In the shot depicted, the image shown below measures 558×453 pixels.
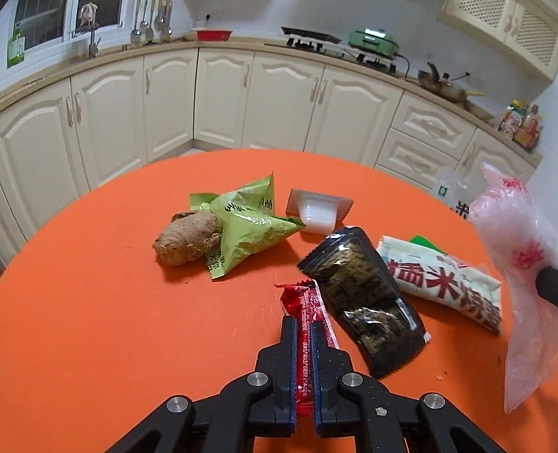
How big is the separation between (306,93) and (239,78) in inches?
15.73

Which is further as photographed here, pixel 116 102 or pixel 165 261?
pixel 116 102

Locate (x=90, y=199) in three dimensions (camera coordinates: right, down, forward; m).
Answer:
(-0.178, -0.031, 0.208)

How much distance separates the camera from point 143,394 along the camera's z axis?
0.341 feet

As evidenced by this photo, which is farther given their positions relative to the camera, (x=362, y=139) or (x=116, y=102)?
(x=362, y=139)

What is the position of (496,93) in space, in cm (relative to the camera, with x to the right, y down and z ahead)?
(125.8, -85.8, 107.1)

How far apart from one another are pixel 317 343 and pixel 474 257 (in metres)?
0.24

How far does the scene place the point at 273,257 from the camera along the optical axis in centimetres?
18.9

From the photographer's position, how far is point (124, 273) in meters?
0.16

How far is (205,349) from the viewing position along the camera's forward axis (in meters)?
0.13

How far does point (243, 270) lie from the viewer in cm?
17.7

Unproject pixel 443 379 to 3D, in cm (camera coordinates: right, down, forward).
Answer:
(10.2, 9.4, 12.5)

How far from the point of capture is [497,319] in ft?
0.52

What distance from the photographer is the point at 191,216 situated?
174 mm

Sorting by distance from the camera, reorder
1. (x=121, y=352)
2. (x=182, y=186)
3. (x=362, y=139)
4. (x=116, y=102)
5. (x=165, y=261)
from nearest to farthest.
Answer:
(x=121, y=352) < (x=165, y=261) < (x=182, y=186) < (x=116, y=102) < (x=362, y=139)

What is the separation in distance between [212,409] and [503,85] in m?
1.88

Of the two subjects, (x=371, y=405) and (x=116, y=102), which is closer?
(x=371, y=405)

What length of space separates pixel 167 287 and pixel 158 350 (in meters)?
0.04

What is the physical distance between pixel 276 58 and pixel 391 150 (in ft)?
2.53

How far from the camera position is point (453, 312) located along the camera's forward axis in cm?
16.8

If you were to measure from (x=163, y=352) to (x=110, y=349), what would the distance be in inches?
1.30

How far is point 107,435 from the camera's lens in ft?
0.27

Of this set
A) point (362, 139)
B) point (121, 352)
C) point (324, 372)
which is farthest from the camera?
point (362, 139)
